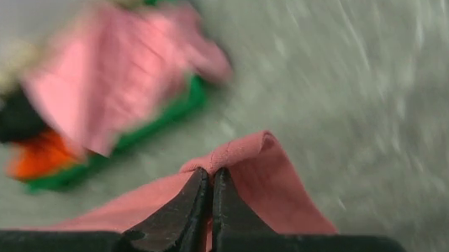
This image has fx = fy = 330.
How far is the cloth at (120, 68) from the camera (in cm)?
51.7
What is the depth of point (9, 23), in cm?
55.3
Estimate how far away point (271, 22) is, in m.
0.496
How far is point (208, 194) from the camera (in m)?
0.115
